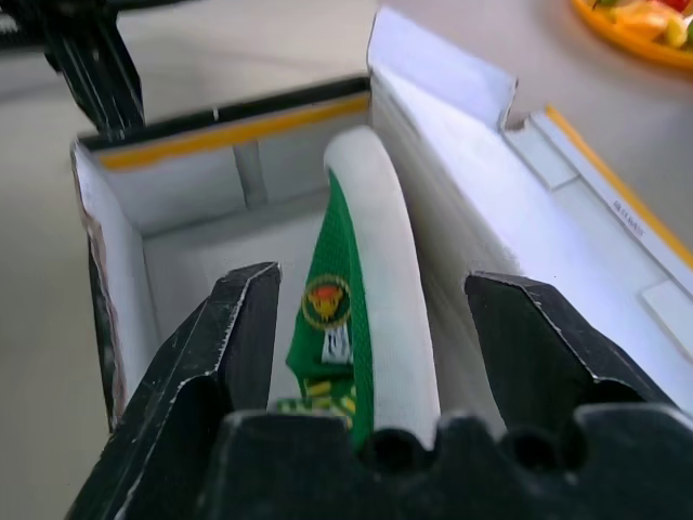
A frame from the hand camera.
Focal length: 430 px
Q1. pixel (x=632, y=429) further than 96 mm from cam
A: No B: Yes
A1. A

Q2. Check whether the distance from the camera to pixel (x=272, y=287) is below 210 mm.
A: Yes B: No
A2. A

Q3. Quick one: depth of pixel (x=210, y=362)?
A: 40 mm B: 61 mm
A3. B

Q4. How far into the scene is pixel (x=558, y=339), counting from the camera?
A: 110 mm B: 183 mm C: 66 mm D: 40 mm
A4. C

